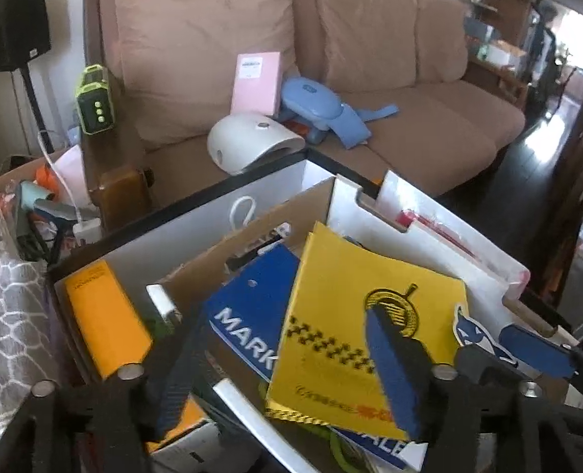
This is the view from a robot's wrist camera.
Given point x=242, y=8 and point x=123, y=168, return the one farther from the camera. The more distant is point x=242, y=8.
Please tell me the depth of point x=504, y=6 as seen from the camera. Around 159.7 centimeters.
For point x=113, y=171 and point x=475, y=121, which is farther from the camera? Point x=475, y=121 is farther.
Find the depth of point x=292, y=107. Approximately 74.9 centimeters.
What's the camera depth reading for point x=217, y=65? 70.0 centimeters or so.
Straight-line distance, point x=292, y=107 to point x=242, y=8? approx 33.5 centimeters
